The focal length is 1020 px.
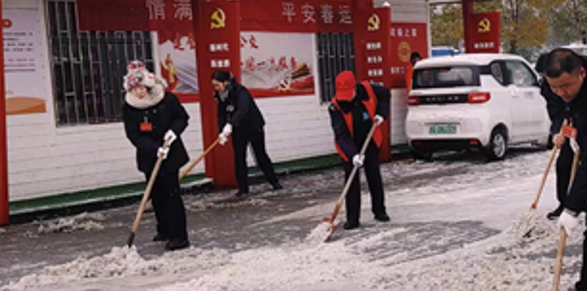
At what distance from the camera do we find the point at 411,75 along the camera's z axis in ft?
59.2

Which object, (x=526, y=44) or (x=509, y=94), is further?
(x=526, y=44)

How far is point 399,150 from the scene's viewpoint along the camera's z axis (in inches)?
766

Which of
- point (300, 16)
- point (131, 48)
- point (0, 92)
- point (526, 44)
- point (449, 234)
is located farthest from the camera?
point (526, 44)

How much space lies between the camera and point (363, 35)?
18534mm

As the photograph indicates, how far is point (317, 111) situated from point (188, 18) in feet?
11.1

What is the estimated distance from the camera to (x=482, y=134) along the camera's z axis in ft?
53.3

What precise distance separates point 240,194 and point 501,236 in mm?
5750

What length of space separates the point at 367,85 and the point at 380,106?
0.90ft

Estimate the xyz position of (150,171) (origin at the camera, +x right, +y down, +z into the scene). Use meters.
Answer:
(-1.37, 0.25, 10.07)

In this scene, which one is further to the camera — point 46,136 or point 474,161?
point 474,161

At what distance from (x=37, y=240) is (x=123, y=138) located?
4013 millimetres

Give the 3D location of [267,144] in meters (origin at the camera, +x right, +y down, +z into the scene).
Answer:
(-0.43, -0.01, 17.48)

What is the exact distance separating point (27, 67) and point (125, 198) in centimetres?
213

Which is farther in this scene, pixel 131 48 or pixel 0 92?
pixel 131 48

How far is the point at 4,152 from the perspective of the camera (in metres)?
12.3

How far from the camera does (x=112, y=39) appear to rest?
15.2m

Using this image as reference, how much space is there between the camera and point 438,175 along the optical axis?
1534cm

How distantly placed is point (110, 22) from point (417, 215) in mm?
6095

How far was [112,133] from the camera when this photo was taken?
49.5 feet

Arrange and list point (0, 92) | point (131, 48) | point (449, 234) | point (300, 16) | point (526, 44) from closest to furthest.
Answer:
point (449, 234) → point (0, 92) → point (131, 48) → point (300, 16) → point (526, 44)

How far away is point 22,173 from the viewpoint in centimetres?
1393

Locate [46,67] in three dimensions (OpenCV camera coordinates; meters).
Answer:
(-3.29, -1.04, 14.25)
